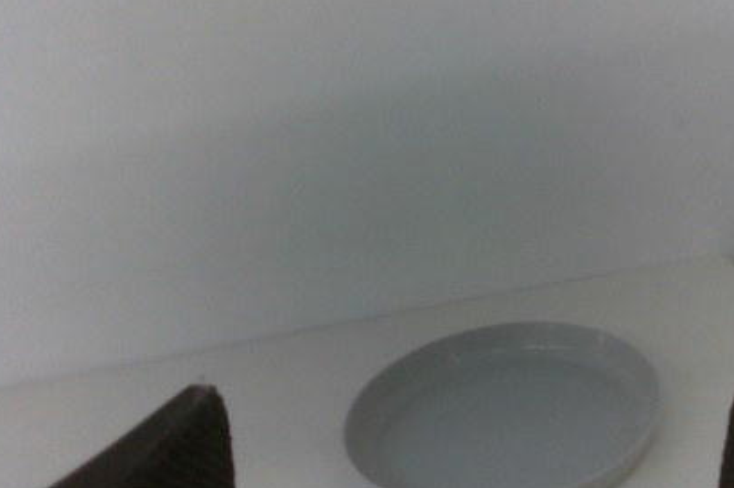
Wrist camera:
Which way should the end effector shift to line up with the grey bowl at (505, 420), left or right?
Answer:
right
How far ahead, along the approach direction, is the grey bowl from the gripper fingers? (in inches) No need to be exact.
Answer:
12
